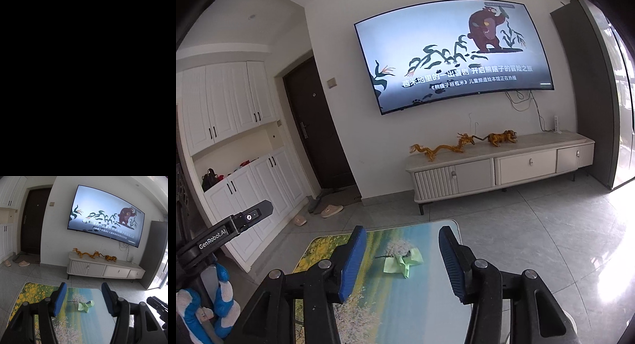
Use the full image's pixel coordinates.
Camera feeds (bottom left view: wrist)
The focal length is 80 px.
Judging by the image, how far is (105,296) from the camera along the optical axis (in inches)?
3.61

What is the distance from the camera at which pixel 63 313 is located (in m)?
0.347

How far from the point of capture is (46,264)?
4.928 ft

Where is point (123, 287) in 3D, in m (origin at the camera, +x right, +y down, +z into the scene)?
(0.806, 0.557, 1.417)

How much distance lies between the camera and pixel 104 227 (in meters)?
1.284

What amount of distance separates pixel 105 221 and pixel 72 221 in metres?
0.570

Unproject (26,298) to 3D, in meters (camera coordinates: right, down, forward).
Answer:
(-0.354, 0.231, 0.351)

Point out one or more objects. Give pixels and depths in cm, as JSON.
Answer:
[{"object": "table", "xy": [36, 292], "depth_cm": 42.2}, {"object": "crumpled green wrapper", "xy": [86, 306], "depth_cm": 38.5}, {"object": "TV console", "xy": [104, 268], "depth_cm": 135.6}, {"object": "wall-mounted screen", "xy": [106, 215], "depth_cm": 119.2}, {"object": "slippers", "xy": [24, 263], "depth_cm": 135.6}]

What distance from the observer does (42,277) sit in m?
1.215

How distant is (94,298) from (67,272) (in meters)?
0.881

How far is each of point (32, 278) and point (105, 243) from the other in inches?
58.17

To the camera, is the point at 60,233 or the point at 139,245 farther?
the point at 139,245

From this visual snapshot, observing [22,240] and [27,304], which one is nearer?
[27,304]

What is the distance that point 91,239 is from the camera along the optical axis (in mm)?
1393

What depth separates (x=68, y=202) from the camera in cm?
110.8

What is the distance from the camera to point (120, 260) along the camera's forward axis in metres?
1.670

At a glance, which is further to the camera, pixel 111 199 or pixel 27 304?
pixel 111 199

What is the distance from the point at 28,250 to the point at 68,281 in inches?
63.79
